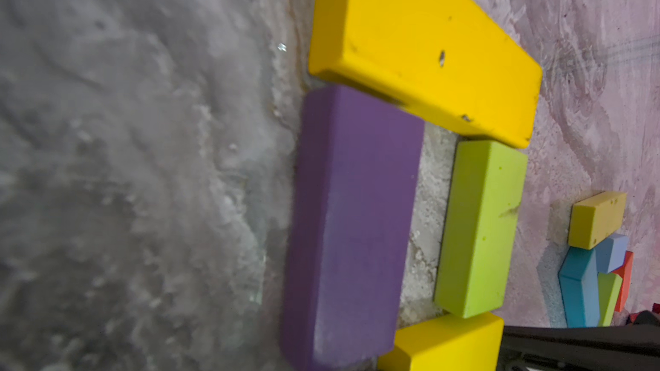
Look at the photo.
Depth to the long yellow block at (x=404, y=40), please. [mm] 66 millimetres.
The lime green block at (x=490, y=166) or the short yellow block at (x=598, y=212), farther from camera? The short yellow block.
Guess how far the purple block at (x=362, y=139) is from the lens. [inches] 2.5 inches.
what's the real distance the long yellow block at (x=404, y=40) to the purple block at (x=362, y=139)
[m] 0.025 metres.
